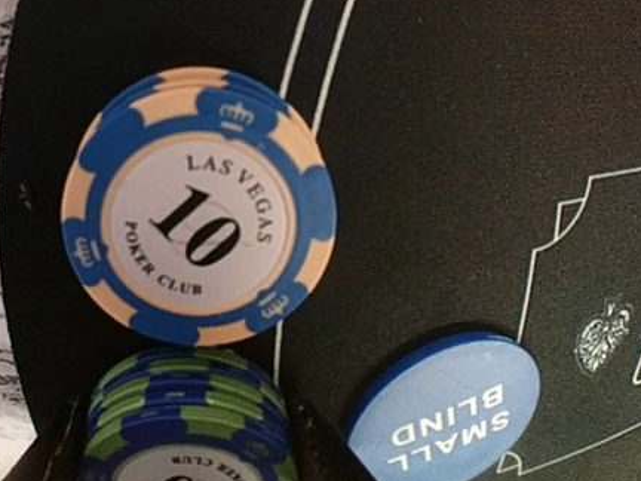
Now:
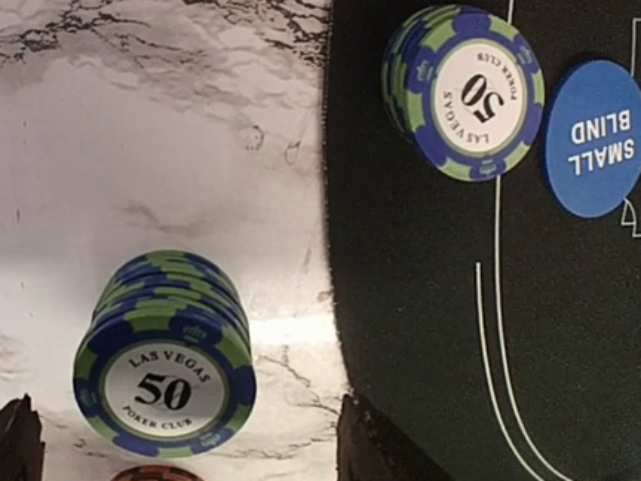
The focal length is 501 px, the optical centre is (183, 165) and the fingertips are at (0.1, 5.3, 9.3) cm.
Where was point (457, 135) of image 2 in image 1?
out of view
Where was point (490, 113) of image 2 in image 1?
out of view
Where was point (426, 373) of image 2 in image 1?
out of view
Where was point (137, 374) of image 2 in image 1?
out of view
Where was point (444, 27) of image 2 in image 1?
[113, 433]
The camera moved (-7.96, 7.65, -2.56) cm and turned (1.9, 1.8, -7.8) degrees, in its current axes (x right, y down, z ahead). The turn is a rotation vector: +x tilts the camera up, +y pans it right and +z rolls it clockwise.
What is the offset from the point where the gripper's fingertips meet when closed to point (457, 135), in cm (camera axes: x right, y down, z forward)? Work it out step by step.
In image 1: out of view, so can't triangulate
Depth by eye ≈ 10.5 cm
Right of the camera ≈ 6.4 cm
Down from the camera ≈ -0.7 cm
Offset = (right, down, depth) − fingertips = (6.4, -0.7, 10.5) − (0.1, 5.3, 9.3) = (6.3, -6.0, 1.2) cm
Would the fingertips close on that exact spot? no
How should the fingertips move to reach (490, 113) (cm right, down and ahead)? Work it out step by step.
In image 1: out of view, so can't triangulate
Depth by eye ≈ 10.3 cm
Right of the camera ≈ 7.3 cm
Down from the camera ≈ -1.2 cm
Offset = (right, down, depth) − fingertips = (7.3, -1.2, 10.3) − (0.1, 5.3, 9.3) = (7.2, -6.5, 1.0) cm
Would the fingertips close on that exact spot? no
